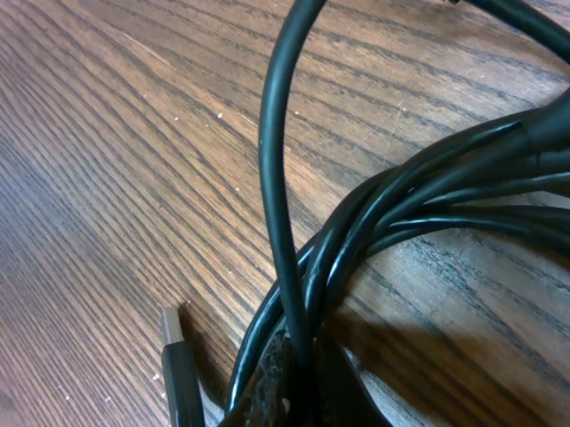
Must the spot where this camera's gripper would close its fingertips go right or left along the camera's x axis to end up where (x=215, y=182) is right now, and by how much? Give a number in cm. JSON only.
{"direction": "left", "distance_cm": 3.1}

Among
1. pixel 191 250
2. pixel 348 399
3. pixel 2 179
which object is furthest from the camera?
pixel 2 179

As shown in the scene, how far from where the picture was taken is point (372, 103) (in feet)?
0.349

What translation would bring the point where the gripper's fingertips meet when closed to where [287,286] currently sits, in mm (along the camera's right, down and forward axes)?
(-7, -19, -14)

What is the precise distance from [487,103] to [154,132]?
113 mm

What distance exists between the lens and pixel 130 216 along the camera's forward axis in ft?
0.496

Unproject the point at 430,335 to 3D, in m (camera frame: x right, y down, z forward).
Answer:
(0.038, 0.031, 0.097)

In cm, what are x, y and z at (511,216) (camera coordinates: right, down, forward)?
(5.2, 0.1, 8.4)

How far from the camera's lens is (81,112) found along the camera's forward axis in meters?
0.168

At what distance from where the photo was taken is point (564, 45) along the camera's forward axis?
82mm

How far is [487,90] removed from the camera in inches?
3.62

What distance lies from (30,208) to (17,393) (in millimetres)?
83

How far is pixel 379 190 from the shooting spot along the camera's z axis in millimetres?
93

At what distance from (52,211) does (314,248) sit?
13.2 cm

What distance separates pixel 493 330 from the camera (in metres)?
0.089

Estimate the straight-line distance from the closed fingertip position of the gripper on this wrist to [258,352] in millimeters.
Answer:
17

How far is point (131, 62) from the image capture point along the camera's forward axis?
0.507 ft

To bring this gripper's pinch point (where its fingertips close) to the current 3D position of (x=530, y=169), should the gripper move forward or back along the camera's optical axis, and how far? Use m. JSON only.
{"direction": "back", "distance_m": 0.017}

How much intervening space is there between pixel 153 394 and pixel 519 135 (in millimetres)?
142

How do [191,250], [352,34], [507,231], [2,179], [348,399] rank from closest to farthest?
[348,399], [507,231], [352,34], [191,250], [2,179]

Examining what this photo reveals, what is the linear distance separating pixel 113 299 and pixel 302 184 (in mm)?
91

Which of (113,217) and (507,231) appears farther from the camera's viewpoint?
(113,217)

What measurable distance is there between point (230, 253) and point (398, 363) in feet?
0.201

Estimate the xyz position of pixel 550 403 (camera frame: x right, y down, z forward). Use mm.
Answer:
(61, 44, 83)

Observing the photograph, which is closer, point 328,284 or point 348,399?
point 348,399

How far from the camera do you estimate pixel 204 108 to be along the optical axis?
135mm

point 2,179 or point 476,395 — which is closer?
point 476,395
